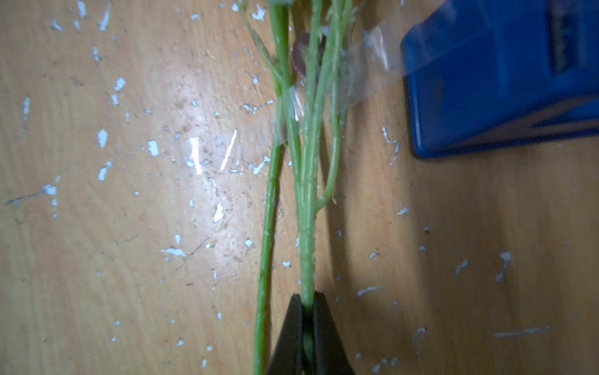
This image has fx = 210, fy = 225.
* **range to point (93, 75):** 12 cm
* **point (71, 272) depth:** 12 cm
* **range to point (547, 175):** 12 cm
